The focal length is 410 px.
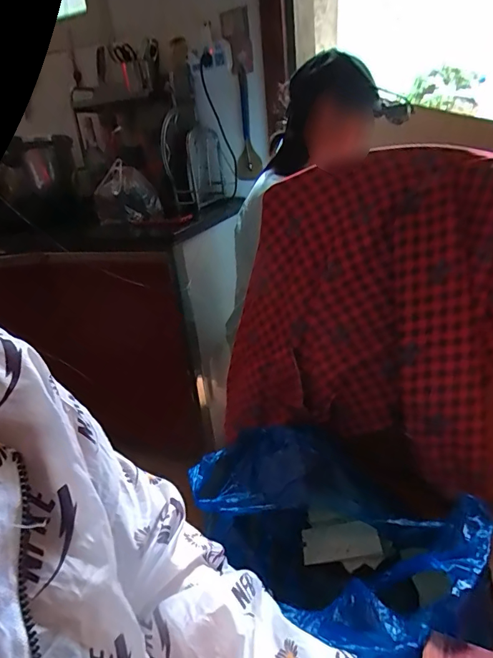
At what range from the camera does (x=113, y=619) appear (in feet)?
0.729

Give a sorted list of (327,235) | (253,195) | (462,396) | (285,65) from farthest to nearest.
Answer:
(285,65)
(253,195)
(327,235)
(462,396)

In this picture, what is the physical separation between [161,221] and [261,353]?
0.633m

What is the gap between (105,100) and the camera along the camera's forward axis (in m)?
1.483

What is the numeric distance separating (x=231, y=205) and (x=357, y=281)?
3.267ft

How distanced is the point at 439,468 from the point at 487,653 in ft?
0.980

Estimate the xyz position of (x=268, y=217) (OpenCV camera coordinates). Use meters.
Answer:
(0.038, -0.190, 0.703)

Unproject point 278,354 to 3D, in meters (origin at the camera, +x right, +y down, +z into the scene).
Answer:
(0.057, 0.046, 0.731)

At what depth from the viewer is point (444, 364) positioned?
599 millimetres

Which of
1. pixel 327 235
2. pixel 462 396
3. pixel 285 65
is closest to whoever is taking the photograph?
pixel 462 396

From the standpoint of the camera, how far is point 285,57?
4.280 feet

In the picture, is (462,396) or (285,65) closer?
(462,396)

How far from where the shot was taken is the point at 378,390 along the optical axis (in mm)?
673

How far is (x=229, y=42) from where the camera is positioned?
134.6cm

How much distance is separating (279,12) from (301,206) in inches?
38.57

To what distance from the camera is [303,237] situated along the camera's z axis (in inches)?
26.73

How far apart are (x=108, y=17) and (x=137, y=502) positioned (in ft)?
5.073

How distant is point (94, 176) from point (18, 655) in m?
1.536

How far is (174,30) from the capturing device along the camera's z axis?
1357 millimetres

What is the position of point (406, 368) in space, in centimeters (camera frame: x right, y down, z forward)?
(24.0, 5.9, 61.7)

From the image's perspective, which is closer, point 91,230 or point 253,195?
point 253,195

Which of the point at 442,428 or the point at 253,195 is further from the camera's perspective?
the point at 253,195

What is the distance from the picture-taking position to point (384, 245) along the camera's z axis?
2.087ft
